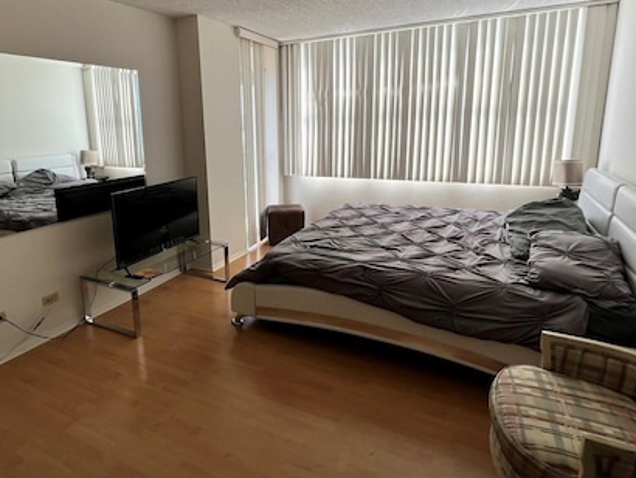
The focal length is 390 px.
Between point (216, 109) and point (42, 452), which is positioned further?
point (216, 109)

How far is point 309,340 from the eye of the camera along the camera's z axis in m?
2.88

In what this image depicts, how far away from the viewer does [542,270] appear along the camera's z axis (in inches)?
90.0

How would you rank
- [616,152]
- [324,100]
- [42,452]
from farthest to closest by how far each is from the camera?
[324,100] → [616,152] → [42,452]

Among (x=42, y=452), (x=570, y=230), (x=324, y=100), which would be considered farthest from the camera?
(x=324, y=100)

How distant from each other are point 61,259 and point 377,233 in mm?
2470

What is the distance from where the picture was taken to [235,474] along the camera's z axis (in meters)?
1.80

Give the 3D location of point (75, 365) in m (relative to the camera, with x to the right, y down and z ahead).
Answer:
(-1.57, 0.80, 2.44)

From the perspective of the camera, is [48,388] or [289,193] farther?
[289,193]

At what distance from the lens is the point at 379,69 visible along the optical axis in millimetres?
4455

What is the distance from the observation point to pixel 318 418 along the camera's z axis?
2157mm

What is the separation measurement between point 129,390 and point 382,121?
3.75 metres

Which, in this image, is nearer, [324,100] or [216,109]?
[216,109]

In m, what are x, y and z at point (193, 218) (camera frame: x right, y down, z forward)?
(-1.17, -0.21, 3.52)

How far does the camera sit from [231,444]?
1945mm

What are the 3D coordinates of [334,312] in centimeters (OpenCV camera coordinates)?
(8, 47, 270)

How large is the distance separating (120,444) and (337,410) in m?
1.10

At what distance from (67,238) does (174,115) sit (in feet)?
4.91

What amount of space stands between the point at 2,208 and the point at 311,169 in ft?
11.5

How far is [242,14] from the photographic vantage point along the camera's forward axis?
3.36 meters

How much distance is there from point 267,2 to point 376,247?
2172mm

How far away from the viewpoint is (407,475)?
1867mm

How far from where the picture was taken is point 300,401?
2275mm
